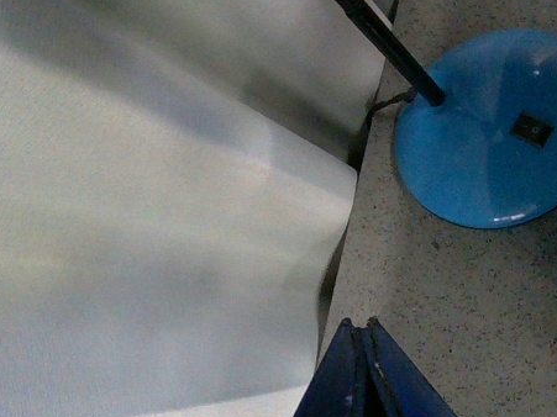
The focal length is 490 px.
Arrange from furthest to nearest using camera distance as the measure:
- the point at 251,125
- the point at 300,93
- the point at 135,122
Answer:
1. the point at 300,93
2. the point at 251,125
3. the point at 135,122

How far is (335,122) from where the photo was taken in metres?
0.43

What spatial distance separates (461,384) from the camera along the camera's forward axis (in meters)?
0.31

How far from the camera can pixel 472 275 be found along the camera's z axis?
31.9 centimetres

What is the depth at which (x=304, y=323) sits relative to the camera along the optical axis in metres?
0.40

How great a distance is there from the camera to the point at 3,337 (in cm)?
22.3

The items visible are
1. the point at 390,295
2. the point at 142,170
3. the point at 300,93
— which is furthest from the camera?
the point at 300,93

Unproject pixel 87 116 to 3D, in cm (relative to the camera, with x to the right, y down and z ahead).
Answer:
(-8.5, -4.1, 22.7)

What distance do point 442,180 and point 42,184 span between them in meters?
0.24

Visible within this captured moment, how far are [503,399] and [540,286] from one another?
0.239 ft

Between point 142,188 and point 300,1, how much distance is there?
6.46 inches

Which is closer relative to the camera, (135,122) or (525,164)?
(135,122)

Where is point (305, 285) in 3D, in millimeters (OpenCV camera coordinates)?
(24, 67, 422)

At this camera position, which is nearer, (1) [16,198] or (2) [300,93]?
(1) [16,198]

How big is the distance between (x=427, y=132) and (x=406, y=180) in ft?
0.12

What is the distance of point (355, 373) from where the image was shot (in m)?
0.08

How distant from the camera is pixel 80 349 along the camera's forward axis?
24.5 cm

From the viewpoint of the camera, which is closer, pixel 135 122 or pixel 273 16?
pixel 135 122

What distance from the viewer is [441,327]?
32.5cm

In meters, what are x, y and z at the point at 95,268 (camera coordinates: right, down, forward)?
(-0.106, 0.035, 0.292)

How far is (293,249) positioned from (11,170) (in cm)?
23.2

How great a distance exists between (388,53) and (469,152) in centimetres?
8.7

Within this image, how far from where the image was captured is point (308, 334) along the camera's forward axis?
39.8 centimetres
